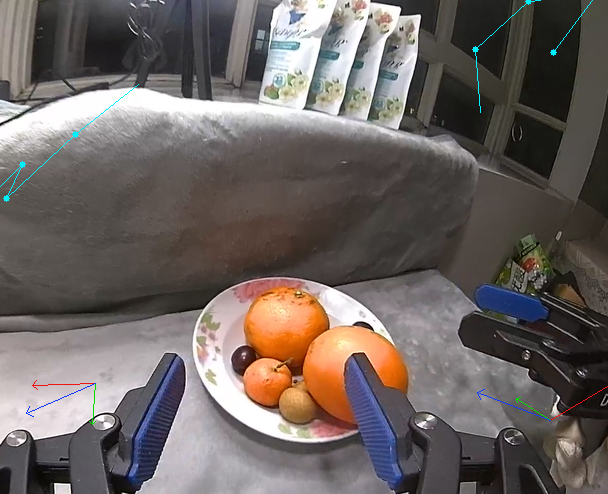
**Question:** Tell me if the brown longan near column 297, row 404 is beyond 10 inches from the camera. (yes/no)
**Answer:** no

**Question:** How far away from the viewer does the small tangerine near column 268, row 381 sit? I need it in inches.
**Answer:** 8.4 inches

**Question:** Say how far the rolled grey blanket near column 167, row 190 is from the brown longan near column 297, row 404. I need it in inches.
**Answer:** 7.3 inches

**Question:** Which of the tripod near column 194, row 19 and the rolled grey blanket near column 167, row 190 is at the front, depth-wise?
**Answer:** the rolled grey blanket

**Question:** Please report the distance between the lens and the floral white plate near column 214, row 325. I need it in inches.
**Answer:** 10.3 inches

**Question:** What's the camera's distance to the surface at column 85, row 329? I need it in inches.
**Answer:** 9.4 inches

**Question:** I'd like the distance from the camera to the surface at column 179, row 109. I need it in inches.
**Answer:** 8.6 inches

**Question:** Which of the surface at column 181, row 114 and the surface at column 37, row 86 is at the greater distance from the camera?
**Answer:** the surface at column 37, row 86

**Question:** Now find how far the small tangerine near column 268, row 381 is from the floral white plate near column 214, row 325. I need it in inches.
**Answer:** 3.0 inches

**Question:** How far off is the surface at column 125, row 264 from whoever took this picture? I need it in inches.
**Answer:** 9.3 inches

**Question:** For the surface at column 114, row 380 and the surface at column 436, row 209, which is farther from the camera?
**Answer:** the surface at column 436, row 209

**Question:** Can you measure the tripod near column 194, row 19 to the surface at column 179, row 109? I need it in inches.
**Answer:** 5.9 inches

